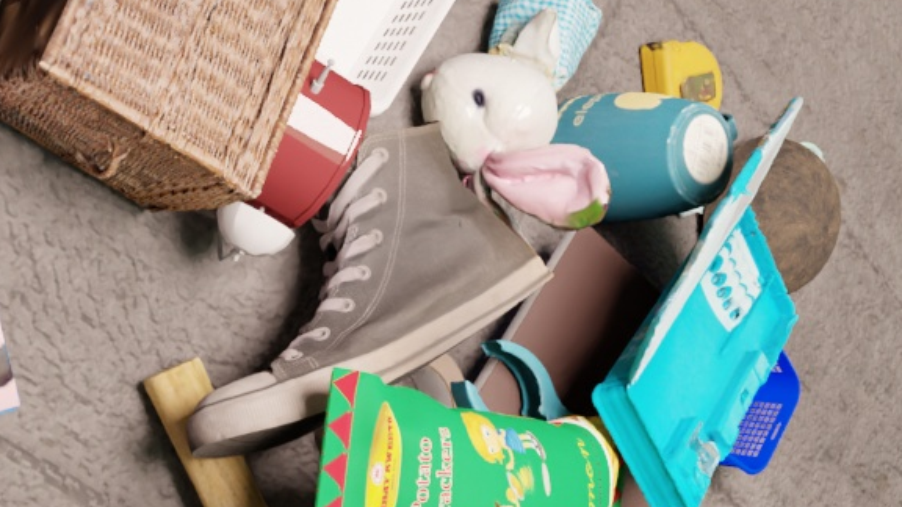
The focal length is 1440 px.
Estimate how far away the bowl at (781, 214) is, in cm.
104.9
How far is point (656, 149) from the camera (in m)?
0.886
